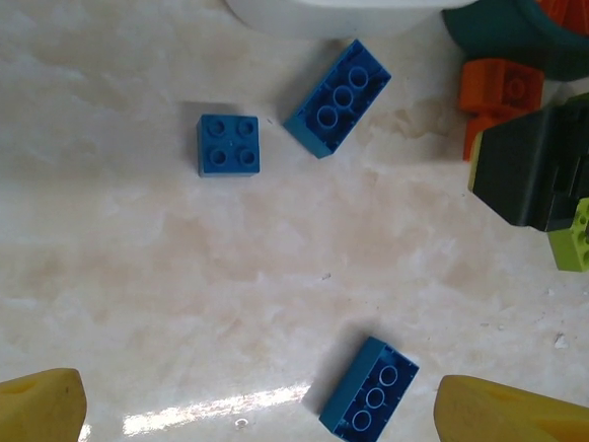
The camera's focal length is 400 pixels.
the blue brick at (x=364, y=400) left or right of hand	right
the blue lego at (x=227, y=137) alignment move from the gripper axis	left 0.7in / up 1.2in
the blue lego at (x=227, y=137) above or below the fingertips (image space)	above
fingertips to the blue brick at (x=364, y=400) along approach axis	4.3in
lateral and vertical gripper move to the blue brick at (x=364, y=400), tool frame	right 2.5in / down 4.8in
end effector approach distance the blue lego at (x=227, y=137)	5.9in
